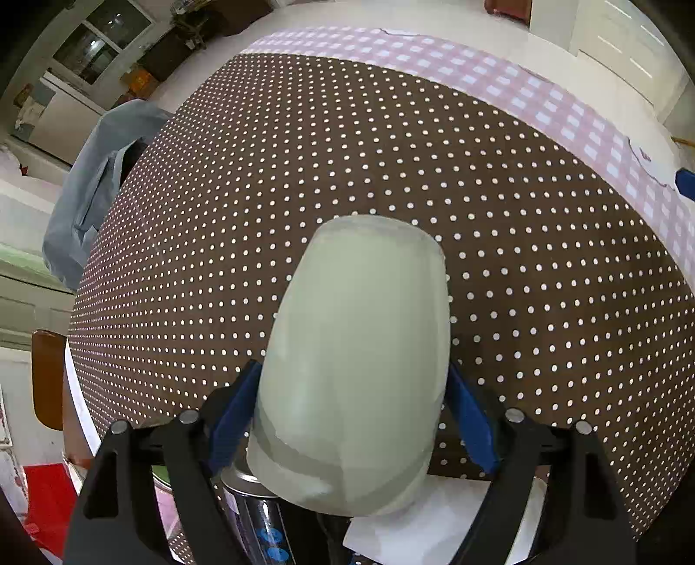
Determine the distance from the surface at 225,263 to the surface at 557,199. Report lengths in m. Best guess: 0.235 m.
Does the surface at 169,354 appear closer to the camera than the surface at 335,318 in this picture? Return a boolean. false
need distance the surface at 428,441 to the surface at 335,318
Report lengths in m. Best guess: 0.054 m.
